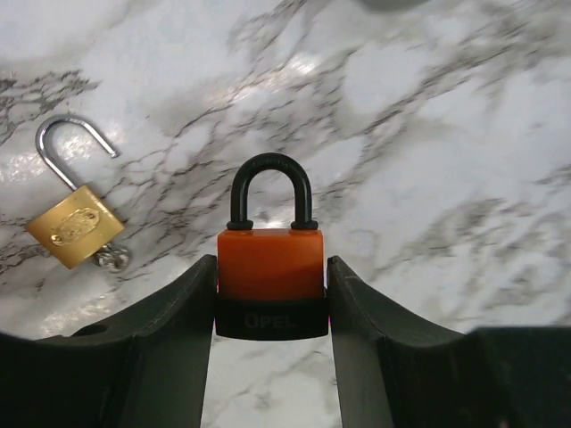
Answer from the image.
Query: Does the orange padlock @ 270,259 appear closer to the camera than pixel 119,290 in this picture? Answer yes or no.
Result: yes
Query: Point to a brass padlock, then give the depth in meters.
Result: 73,225, 0.18m
Query: How far does the camera sit from pixel 20,65?
Result: 0.17m
Query: How far into the scene is pixel 351,193, counting from the camera?
Result: 0.24m
